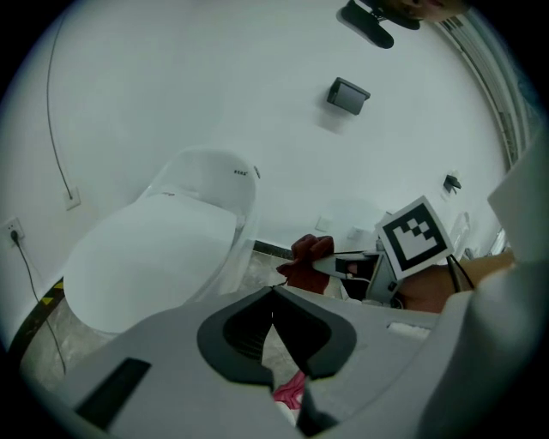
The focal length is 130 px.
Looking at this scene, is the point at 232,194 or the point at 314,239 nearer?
the point at 314,239

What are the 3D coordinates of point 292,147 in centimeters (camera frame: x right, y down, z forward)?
(10.0, -37.5, 61.7)

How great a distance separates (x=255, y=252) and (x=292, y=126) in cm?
82.3

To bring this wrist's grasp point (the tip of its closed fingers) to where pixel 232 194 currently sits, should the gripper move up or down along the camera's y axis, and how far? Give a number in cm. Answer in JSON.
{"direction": "up", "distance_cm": 14.1}

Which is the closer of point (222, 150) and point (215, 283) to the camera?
point (215, 283)

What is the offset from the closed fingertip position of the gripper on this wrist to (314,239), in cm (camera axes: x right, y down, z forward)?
(6.3, -1.9, 10.9)

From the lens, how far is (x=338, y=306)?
69 mm

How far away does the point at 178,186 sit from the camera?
0.417 m

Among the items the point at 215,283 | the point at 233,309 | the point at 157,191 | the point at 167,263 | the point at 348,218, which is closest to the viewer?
the point at 233,309

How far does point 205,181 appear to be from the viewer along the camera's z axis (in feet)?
1.392

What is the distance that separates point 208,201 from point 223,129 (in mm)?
447

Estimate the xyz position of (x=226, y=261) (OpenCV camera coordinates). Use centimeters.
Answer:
(-10.7, 9.5, 28.2)

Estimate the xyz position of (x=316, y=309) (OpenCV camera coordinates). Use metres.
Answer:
(0.025, 0.053, 0.066)

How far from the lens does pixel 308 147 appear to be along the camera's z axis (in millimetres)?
611

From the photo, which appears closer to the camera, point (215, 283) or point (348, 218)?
point (215, 283)

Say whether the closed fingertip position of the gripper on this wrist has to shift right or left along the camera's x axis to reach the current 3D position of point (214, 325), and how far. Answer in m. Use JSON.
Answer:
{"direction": "left", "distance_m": 0.036}

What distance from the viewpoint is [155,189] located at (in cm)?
37.0

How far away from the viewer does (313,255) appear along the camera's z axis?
0.667ft

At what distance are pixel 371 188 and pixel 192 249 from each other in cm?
91.3

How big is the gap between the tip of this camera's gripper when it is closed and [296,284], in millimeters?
151

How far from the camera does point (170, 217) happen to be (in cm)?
28.7

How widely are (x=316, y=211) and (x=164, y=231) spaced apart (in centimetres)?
73.2

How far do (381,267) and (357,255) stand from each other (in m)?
0.038

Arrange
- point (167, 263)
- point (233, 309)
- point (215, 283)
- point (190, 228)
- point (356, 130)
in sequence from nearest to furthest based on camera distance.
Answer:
1. point (233, 309)
2. point (167, 263)
3. point (215, 283)
4. point (190, 228)
5. point (356, 130)

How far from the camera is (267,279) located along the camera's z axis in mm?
748

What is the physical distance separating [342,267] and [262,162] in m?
0.646

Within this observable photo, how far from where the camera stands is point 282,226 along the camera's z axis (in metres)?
0.823
